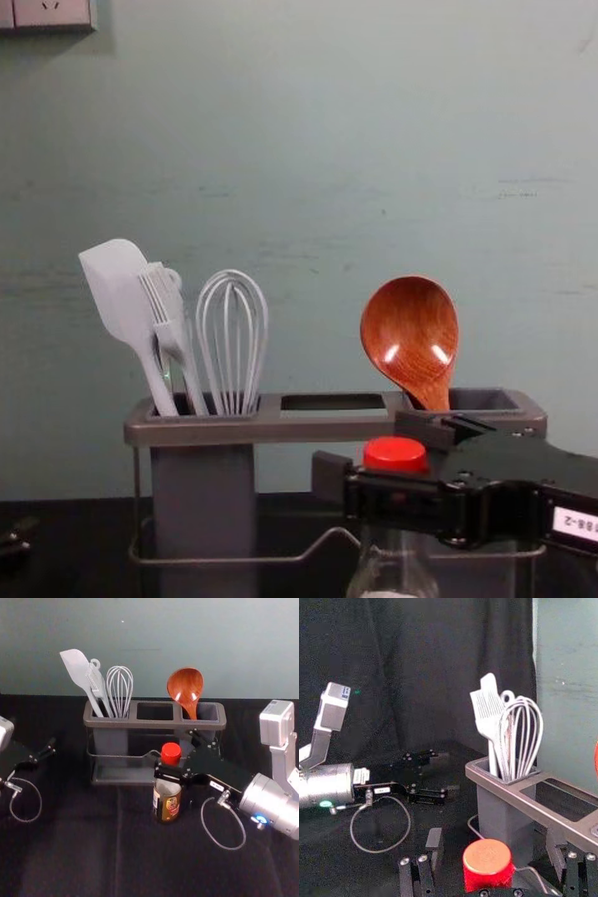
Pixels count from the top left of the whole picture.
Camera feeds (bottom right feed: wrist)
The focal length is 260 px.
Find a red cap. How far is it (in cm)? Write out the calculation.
Pixel: (487, 863)
Edge pixels: (463, 867), (512, 860)
Size in pixels = sqrt((512 - 463)^2 + (867 - 860)^2) = 49 px
Actual size: about 2.9 cm
Distance from the camera = focal length * actual size / size in pixels = 260 * 2.9 / 49 = 15.4 cm
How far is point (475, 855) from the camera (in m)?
0.15
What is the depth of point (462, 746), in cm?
80.9
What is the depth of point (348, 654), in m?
0.69
